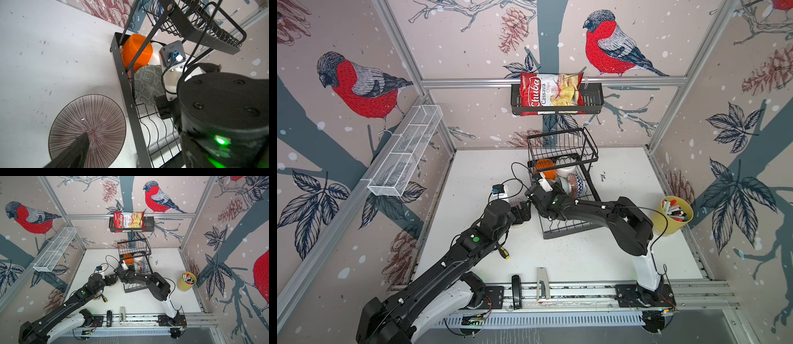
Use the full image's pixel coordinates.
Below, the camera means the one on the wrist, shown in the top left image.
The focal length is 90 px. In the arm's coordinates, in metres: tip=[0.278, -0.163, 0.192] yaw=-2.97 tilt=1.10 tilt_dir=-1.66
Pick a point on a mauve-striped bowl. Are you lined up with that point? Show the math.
Mauve-striped bowl: at (94, 116)
Where the gripper would land if lowered straight down: (104, 142)
Error right in the picture ≈ -0.027 m
Error up in the picture ≈ 0.044 m
Picture right, in the arm's axes = (cos(yaw), sin(yaw)) = (cos(-2.97), sin(-2.97)) = (-0.985, -0.171)
Picture up, in the arm's axes = (-sin(yaw), cos(yaw)) = (0.171, -0.985)
Move = error right · picture right + error up · picture up = -0.027 · (-0.985, -0.171) + 0.044 · (0.171, -0.985) = (0.034, -0.039) m
Goal = tip + move = (0.278, -0.163) + (0.034, -0.039) = (0.312, -0.202) m
Length of the move = √(0.034² + (-0.039)²) = 0.052 m
Lined up (within 0.02 m)? 0.052 ≥ 0.02, so no
